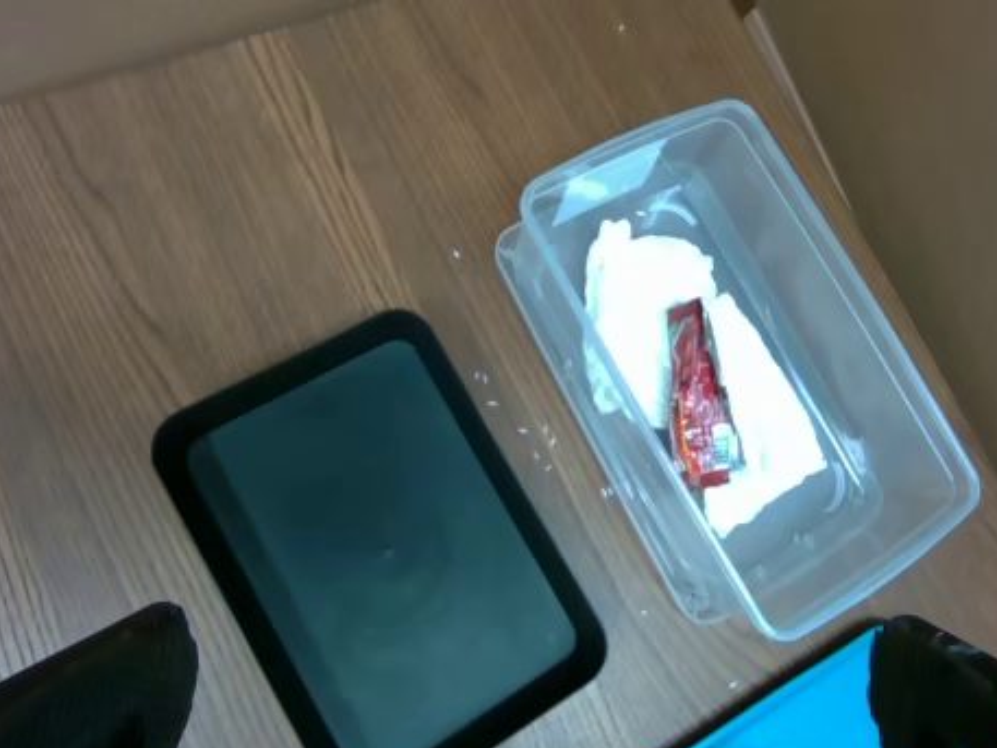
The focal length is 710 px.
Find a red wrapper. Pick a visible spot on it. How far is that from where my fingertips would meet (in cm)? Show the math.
Where the fingertips would meet: at (529, 645), depth: about 9.5 cm
Red wrapper: at (705, 450), depth: about 49.8 cm
Ahead = object depth - fingertip depth = 49.8 - 9.5 = 40.3 cm
Right of the fingertips: about 12.0 cm
Down from the fingertips: about 0.5 cm
Straight-line distance = sqrt(ahead^2 + right^2 + down^2) = sqrt(40.3^2 + 12.0^2 + 0.5^2) = 42.1 cm
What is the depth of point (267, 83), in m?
0.517
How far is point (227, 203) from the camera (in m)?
0.493
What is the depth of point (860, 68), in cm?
55.0
